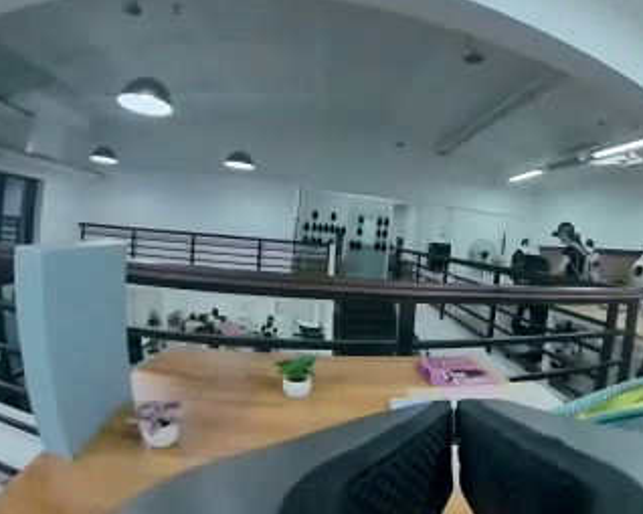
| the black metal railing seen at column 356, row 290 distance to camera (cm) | 103 |
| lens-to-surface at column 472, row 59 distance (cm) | 220 |
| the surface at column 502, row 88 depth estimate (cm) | 322 |
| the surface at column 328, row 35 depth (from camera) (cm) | 317 |
